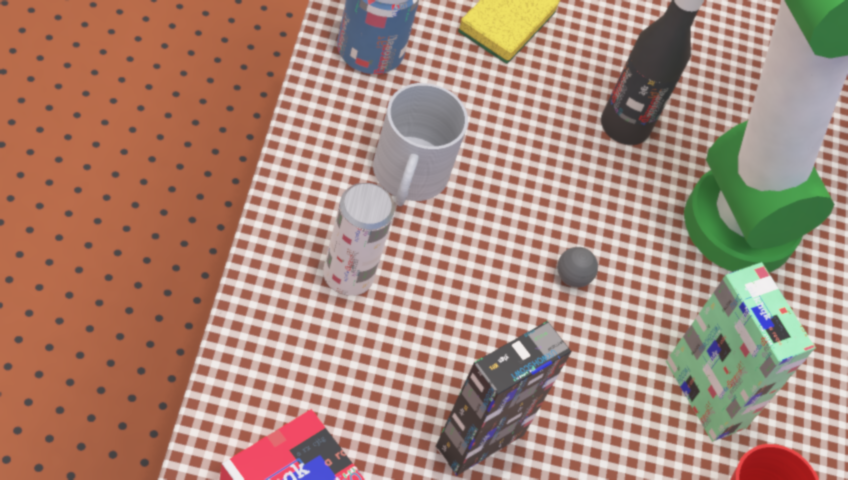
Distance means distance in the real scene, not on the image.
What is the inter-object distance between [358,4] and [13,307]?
0.88m

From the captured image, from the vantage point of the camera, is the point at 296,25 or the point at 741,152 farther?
the point at 296,25

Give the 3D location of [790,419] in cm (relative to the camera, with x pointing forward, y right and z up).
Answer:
(151.4, 37.6, -18.4)

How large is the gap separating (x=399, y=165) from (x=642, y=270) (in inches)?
11.26

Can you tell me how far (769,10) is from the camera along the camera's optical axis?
1.82 m

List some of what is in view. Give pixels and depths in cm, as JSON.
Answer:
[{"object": "box", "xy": [739, 351], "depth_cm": 139.0}, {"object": "can", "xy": [358, 238], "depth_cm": 140.1}]

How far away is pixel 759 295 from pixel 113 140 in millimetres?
1294

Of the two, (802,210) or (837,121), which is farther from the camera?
(837,121)

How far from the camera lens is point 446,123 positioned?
1570mm

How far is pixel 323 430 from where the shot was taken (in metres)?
1.36

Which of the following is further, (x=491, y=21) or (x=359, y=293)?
(x=491, y=21)

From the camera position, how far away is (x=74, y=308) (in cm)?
218.8

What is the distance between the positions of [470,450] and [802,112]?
1.443 ft

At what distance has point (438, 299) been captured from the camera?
1.51 m

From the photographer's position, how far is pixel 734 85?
1.74 m

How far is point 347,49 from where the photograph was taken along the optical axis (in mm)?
1630

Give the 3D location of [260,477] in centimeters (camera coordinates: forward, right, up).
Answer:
(132.6, -14.7, -21.3)

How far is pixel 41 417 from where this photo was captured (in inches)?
82.22
